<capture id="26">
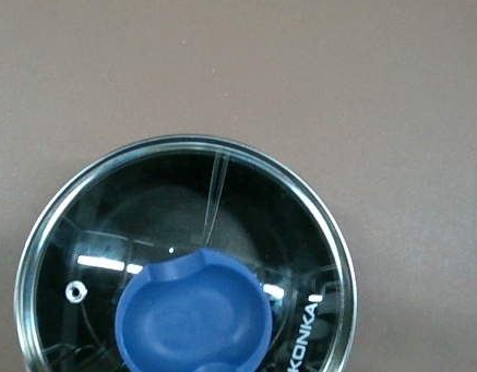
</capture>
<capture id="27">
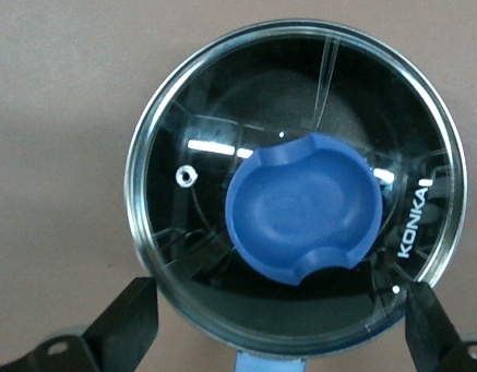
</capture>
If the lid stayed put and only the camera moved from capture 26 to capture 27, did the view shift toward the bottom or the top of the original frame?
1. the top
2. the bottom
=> 2.
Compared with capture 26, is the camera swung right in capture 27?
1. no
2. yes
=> 1.
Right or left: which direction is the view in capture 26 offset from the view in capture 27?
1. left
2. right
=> 2.
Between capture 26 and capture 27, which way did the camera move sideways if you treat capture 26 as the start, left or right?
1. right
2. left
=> 2.
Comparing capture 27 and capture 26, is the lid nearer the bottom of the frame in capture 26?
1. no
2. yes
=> 2.
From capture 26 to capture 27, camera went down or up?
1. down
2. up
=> 1.
